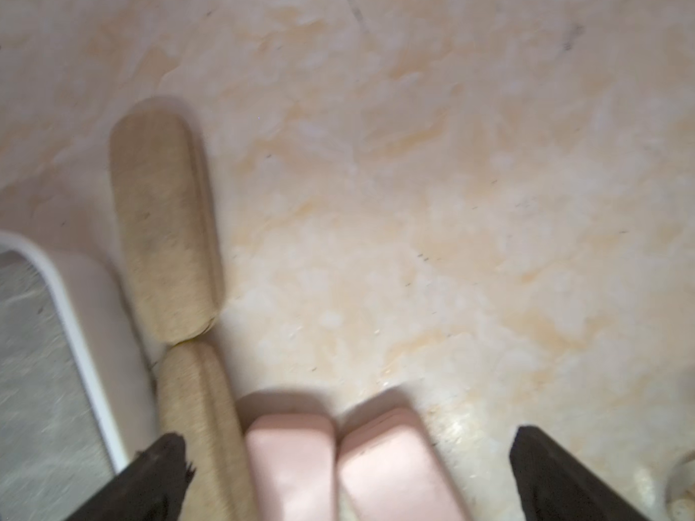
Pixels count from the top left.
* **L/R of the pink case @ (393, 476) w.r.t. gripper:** Right.
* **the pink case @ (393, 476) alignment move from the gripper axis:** Right: 0.031 metres and down: 0.142 metres.
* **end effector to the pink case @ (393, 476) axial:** 0.090 metres.
